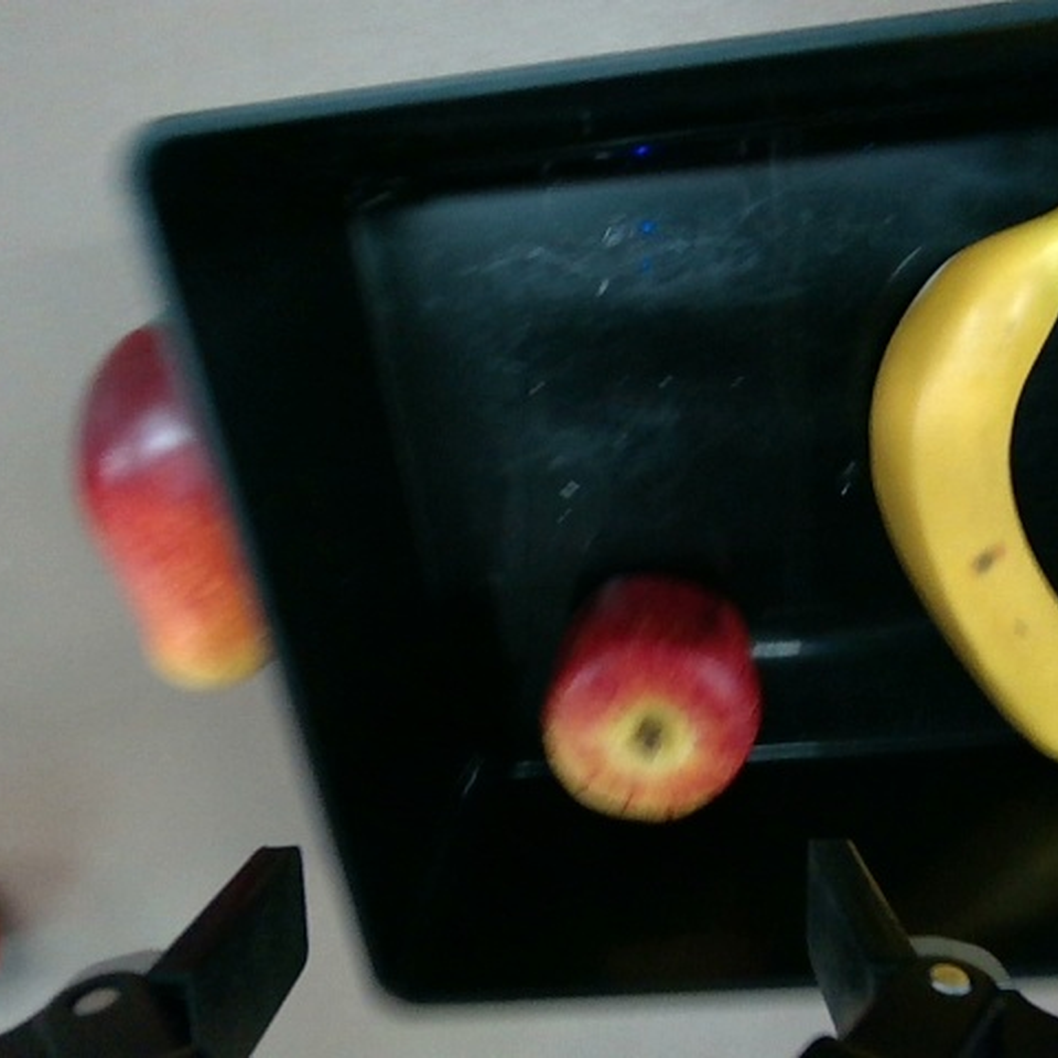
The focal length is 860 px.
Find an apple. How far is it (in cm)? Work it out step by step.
Pixel: (653, 697)
Edges: (618, 816), (695, 586)
Size in pixels = sqrt((695 - 618)^2 + (816 - 586)^2) = 243 px
Physical size ≈ 7.8 cm
Distance from the camera = focal length * physical size / size in pixels = 860 * 7.8 / 243 = 27.6 cm
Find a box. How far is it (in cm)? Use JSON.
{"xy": [281, 618], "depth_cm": 21.2}
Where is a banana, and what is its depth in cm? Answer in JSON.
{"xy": [992, 474], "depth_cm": 24.8}
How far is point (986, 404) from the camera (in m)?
0.239
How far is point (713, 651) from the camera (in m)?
0.260
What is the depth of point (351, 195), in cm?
25.2
